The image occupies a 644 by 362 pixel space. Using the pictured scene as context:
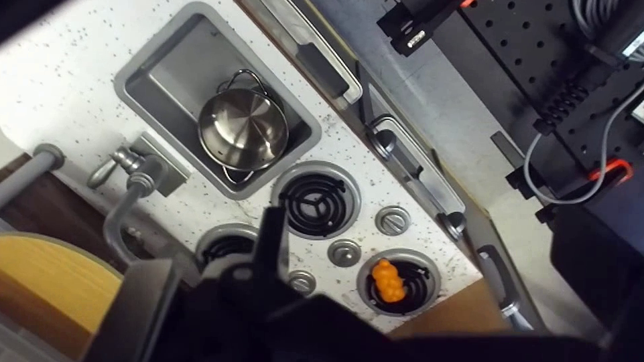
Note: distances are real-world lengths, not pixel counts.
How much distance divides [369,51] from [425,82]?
0.556ft

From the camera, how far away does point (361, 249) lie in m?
0.78

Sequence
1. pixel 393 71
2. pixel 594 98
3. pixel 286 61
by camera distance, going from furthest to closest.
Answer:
pixel 393 71
pixel 286 61
pixel 594 98

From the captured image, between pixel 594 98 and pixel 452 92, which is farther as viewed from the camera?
pixel 452 92

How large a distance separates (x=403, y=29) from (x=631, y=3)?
0.23 m

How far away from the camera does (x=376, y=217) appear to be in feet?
2.47

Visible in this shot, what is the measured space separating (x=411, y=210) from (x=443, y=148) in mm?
652

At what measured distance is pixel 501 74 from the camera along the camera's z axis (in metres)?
0.55

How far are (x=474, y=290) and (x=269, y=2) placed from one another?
56.7cm

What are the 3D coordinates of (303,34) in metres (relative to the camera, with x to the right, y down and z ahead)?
(-0.031, -0.241, 0.800)

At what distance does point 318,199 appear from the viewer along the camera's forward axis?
2.438 ft

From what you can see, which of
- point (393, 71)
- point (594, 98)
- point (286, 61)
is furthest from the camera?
point (393, 71)

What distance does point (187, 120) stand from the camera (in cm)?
72.6

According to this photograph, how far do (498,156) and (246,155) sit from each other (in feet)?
2.81

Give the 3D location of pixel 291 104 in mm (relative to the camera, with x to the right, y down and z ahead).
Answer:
(-43, -108, 687)

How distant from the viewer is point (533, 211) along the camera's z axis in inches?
55.36

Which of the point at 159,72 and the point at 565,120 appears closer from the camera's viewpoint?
the point at 565,120

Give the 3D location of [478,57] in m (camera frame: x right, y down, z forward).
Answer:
(0.178, -0.140, 0.549)

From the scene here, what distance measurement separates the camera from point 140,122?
2.297 feet

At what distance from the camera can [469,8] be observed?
0.52 meters

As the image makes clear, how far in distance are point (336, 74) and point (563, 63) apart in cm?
37.8

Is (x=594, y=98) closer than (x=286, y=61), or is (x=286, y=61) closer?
(x=594, y=98)

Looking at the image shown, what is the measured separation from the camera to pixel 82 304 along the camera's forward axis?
0.52 metres
